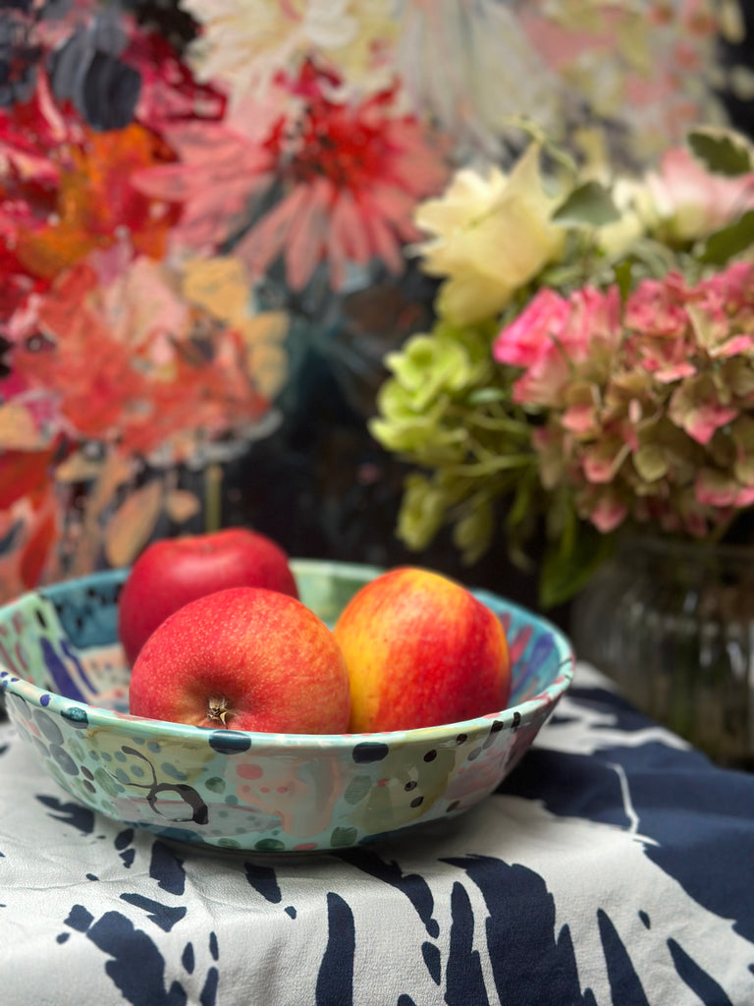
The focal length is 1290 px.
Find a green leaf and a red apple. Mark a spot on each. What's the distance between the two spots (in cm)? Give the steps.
Green leaf: pixel (572, 566), depth: about 64.6 cm
Red apple: pixel (243, 667), depth: about 45.6 cm
Difference across the image: about 14.8 cm
Depth difference = 64.6 - 45.6 = 19.0 cm
Straight-line distance = sqrt(difference across the image^2 + depth difference^2) = sqrt(14.8^2 + 19.0^2) = 24.1 cm
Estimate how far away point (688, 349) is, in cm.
54.4
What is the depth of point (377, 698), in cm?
48.4
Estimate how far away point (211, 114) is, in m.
0.63
